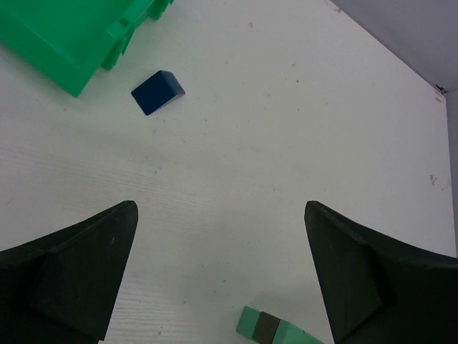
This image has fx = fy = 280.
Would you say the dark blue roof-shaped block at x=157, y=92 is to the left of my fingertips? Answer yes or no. yes
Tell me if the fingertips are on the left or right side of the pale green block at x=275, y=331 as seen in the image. left
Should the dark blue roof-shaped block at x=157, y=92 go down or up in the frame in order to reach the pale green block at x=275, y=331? down
